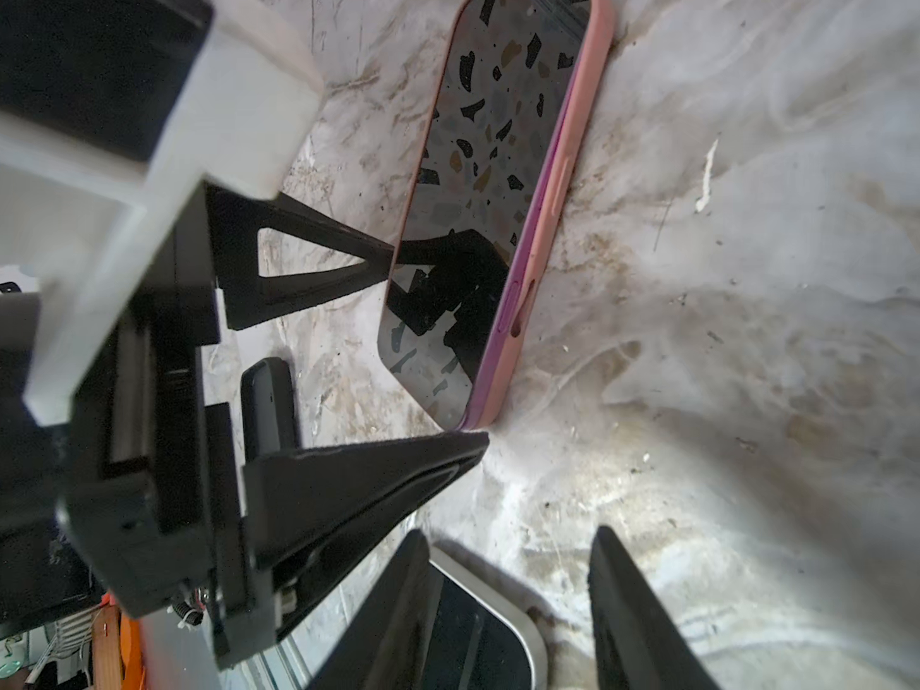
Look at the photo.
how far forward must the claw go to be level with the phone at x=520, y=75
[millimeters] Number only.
106
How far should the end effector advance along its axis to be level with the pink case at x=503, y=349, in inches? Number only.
2.7
